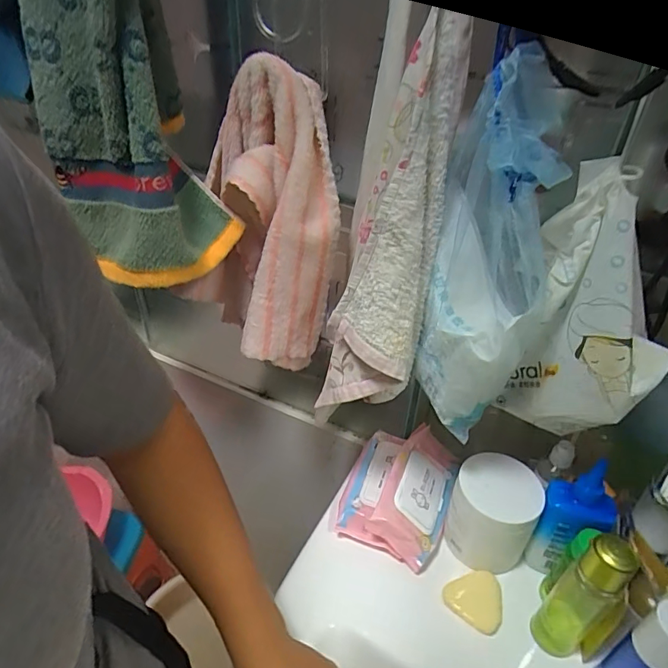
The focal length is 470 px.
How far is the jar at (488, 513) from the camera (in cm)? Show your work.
Edge pixels: (511, 457), (474, 569)
Physical size ~ 13.5 cm
Apparent size = sqrt((511 - 474)**2 + (569 - 457)**2) = 118 px
Depth = focal length * physical size / apparent size = 470 * 13.5 / 118 = 53.8 cm
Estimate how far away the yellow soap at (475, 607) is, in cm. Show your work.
Edge pixels: (483, 571), (483, 634)
Physical size ~ 6.8 cm
Apparent size = 634 - 571 = 63 px
Depth = focal length * physical size / apparent size = 470 * 6.8 / 63 = 50.7 cm
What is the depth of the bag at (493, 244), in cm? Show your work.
Edge pixels: (536, 43), (457, 439)
Physical size ~ 34.7 cm
Apparent size = sqrt((536 - 457)**2 + (439 - 43)**2) = 404 px
Depth = focal length * physical size / apparent size = 470 * 34.7 / 404 = 40.4 cm
